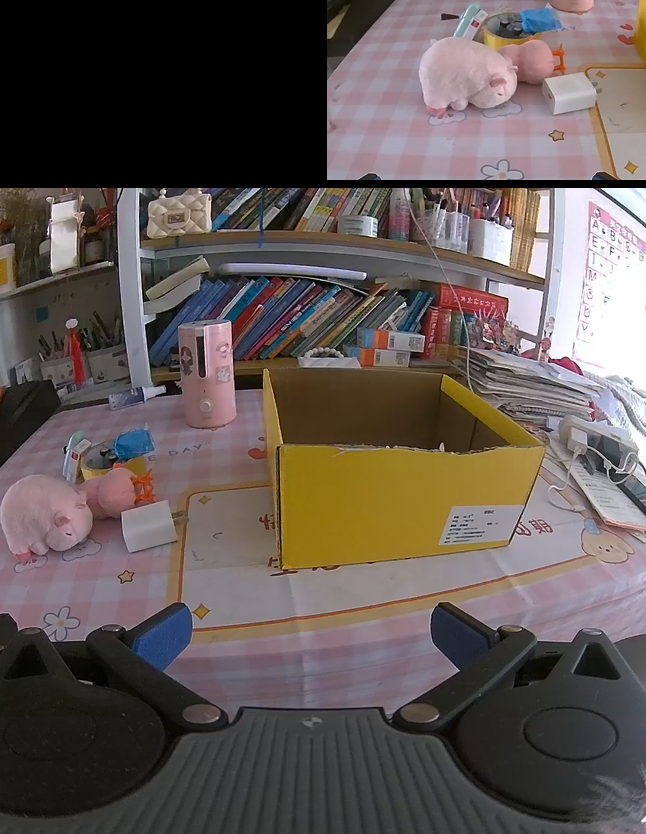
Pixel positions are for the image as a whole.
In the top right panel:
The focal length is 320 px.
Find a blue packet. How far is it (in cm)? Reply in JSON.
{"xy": [540, 19], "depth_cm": 40.6}
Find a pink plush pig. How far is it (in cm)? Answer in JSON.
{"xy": [466, 79], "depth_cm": 32.9}
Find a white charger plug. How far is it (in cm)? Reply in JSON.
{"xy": [569, 92], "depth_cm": 34.0}
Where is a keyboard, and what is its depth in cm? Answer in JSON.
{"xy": [328, 28], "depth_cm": 54.9}
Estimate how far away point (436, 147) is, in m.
0.32
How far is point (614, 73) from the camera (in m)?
0.41
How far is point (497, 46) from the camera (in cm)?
42.0
